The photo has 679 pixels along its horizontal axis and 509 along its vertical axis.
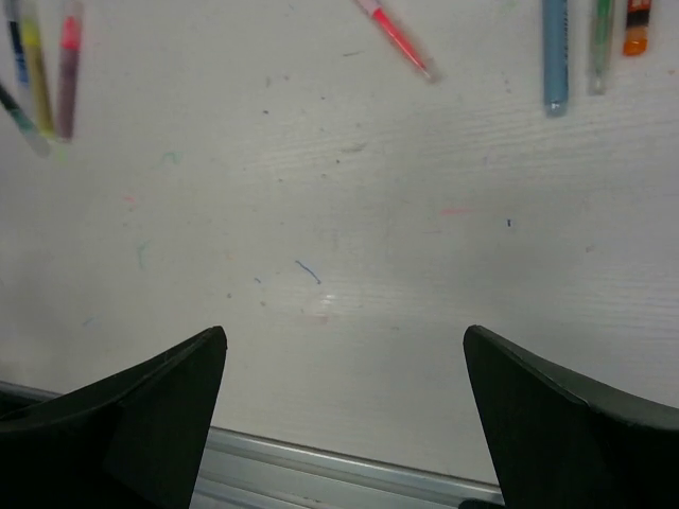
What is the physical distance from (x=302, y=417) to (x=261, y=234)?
139mm

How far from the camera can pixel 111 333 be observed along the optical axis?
38.9 cm

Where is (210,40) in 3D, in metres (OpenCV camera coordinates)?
(-0.100, -0.160, 0.300)

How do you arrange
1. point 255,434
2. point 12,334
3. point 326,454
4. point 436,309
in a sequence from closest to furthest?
point 436,309 → point 326,454 → point 255,434 → point 12,334

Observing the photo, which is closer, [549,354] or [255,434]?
[549,354]

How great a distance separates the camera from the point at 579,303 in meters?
0.22

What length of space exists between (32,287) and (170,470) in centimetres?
43.9

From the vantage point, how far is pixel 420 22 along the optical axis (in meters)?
0.24

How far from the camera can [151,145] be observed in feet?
1.11

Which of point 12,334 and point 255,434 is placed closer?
point 255,434

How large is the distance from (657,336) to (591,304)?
1.32 inches

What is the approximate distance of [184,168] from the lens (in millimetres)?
326

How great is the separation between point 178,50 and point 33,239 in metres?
0.26

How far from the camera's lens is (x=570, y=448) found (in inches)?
3.11

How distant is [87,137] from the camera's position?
0.37 m

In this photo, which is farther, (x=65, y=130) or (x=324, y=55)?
(x=65, y=130)

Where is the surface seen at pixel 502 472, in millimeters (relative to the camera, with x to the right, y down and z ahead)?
(43, 58, 114)

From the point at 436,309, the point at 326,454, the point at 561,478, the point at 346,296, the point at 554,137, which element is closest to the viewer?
the point at 561,478

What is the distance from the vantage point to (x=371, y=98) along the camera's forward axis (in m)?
0.26

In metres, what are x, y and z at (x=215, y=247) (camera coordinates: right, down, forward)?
(-0.102, -0.011, 0.323)

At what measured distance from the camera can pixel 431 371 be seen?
10.40 inches

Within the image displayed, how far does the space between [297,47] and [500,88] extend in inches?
5.24

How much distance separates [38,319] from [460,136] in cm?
46.0
